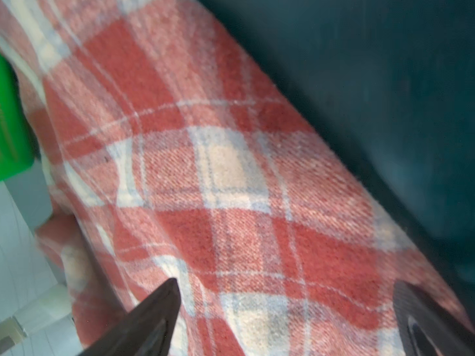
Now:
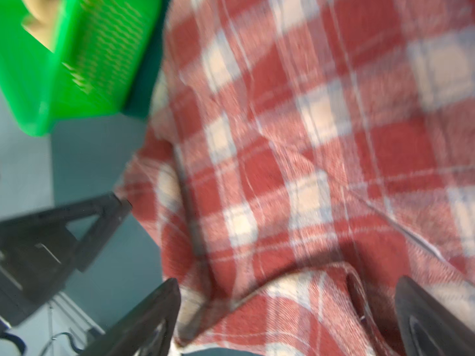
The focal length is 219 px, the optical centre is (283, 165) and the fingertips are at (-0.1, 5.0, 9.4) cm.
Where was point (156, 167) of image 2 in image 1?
[57, 249]
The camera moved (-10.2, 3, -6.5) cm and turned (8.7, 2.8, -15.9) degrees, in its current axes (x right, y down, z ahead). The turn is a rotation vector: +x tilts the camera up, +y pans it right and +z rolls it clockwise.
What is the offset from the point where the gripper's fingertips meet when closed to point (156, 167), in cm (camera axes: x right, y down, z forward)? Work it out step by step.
Match in image 1: (57, 249)
Lens distortion: small
Corrected for the turn = (57, 249) rotated by (-8.7, -2.8, 15.9) degrees = (0, 219)
Disparity in x = 0 − 156 = -156 px
Pixels from centre = 0 − 283 = -283 px
Depth = (focal length × move right − pixels from centre × move ahead) ÷ disparity = (219 × (-10.2) − (-283) × (-6.5)) ÷ (-156) = (-2233.8 − 1839.5) ÷ (-156) = -4073.3 ÷ (-156) = 26.1 cm
Right of the camera ≈ -15.3 cm
Down from the camera ≈ 0.2 cm
Offset = (right, down, depth) − fingertips = (-15.3, 0.2, 26.1) − (-0.1, 5.0, 9.4) = (-15.2, -4.8, 16.7) cm
Would the fingertips close on that exact spot? no
